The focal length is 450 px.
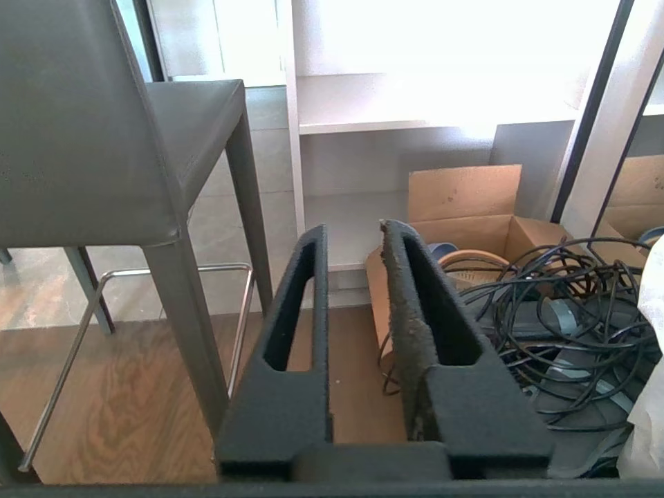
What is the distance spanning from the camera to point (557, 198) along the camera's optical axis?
91.6 cm

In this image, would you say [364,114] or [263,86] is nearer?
[364,114]

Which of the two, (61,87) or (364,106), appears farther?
(364,106)

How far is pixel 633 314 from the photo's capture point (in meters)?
0.537

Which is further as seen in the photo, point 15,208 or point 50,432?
point 50,432

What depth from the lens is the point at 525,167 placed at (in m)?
1.028

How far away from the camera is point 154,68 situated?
7.320 ft

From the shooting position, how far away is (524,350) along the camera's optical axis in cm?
51.1

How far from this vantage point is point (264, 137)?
187.3cm

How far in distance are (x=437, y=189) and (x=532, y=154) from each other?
28.0cm

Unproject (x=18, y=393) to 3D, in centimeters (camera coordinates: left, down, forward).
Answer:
(64.8, 29.8, 88.3)

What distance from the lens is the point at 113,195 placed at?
1.219 ft

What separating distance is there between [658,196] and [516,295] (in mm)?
598

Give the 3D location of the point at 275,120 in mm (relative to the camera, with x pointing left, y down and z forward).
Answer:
(259, -592, 2024)

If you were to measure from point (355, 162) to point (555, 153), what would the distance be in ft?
1.575

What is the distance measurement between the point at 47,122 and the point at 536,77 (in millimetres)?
936

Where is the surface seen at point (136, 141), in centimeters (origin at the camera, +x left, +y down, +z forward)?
(15.7, -8.6, 34.9)

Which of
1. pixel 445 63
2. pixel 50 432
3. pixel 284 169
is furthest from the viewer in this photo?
pixel 284 169

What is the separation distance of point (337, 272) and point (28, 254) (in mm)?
928

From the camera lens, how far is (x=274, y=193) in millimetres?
1510

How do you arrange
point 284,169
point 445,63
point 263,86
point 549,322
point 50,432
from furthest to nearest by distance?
point 263,86
point 284,169
point 445,63
point 50,432
point 549,322

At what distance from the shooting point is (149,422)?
0.828 meters

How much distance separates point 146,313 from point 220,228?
1.239ft
